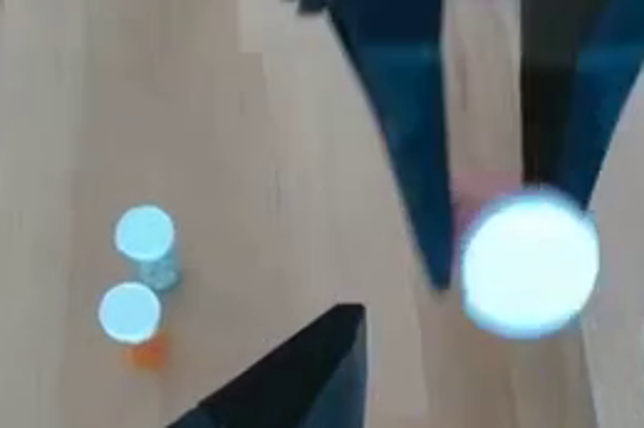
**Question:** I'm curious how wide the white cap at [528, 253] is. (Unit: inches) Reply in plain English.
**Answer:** A gripper closing on the white cap at [528, 253] needs an opening of about 1.0 inches.

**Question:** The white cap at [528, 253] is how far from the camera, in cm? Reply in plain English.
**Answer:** The white cap at [528, 253] lies at roughly 15.0 centimetres from the camera.

